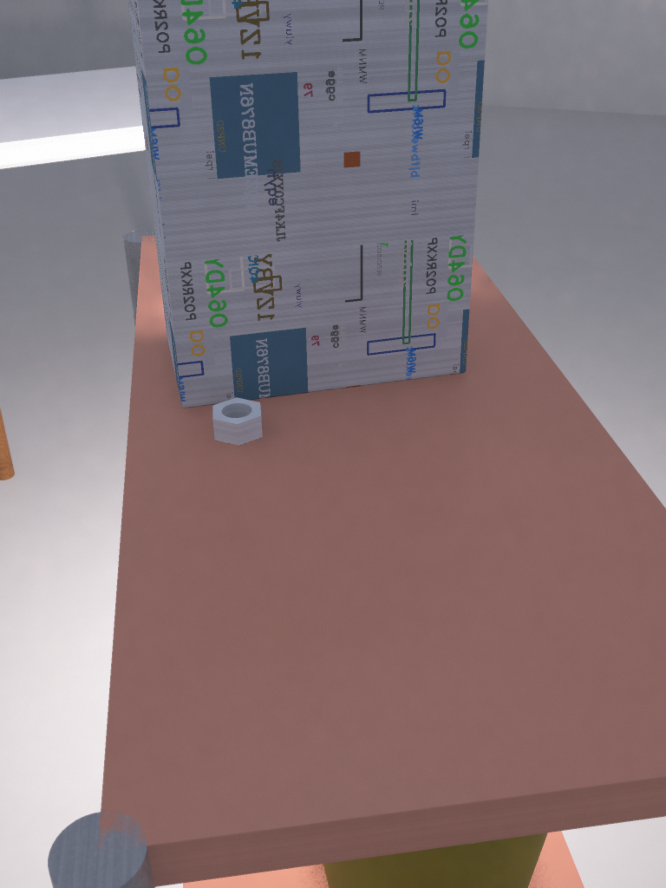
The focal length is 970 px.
Which one's nearer, the spot at (609, 814) or the nut at (237, 421)?
spot at (609, 814)
Which one's nearer, the spot at (59, 18) or the spot at (261, 321)?
spot at (261, 321)
Which one's nearer, the spot at (403, 128) or the spot at (636, 824)?
spot at (403, 128)
Which one's nearer, the spot at (452, 760) or the spot at (113, 269)?
spot at (452, 760)
How distant is the nut at (237, 421) from the spot at (261, 321)? In m, please.
0.039
Could you work out the distance between the spot at (609, 814) and the spot at (452, 760)? In m, please.
0.036
